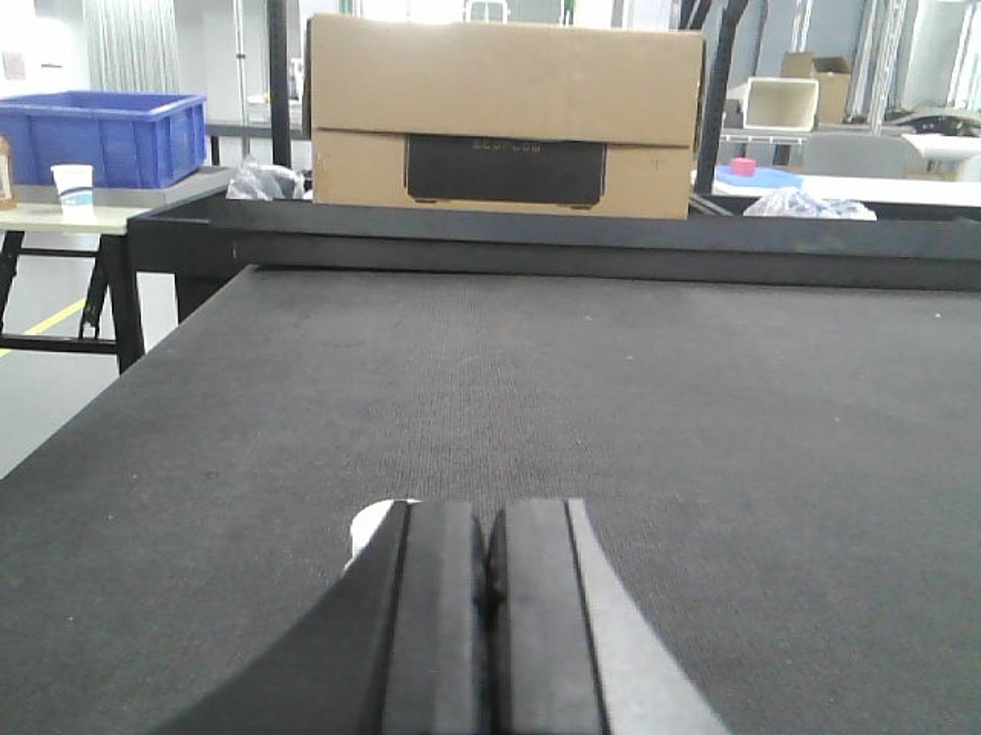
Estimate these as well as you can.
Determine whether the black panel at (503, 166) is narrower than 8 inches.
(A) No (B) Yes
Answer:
B
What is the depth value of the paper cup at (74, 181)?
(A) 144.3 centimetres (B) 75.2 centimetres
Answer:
A
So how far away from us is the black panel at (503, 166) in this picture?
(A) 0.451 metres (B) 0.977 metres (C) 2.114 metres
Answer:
B
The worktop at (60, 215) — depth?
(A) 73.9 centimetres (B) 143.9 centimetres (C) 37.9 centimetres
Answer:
B
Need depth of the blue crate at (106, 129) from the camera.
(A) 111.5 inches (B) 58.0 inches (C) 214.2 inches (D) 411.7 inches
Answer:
B
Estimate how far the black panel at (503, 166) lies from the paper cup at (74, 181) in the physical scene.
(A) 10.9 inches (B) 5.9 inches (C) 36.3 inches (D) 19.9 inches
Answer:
C
